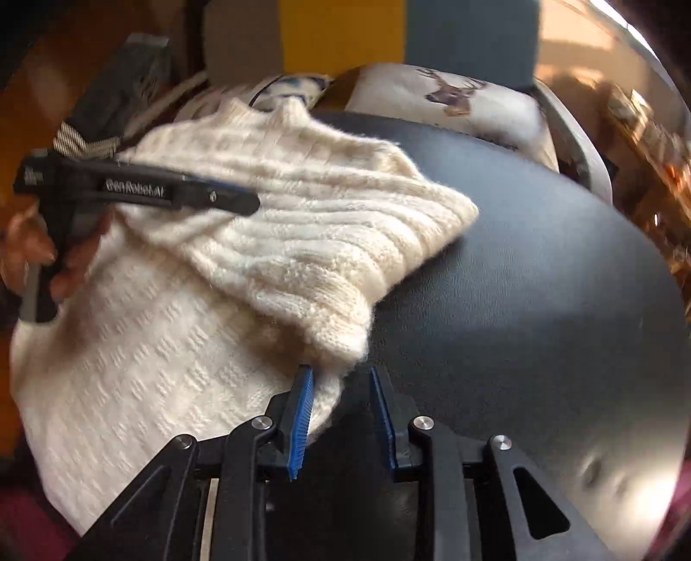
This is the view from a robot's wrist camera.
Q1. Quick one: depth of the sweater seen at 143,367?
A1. 0.140 m

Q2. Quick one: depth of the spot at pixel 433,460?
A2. 0.062 m

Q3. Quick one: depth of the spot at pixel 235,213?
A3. 0.174 m

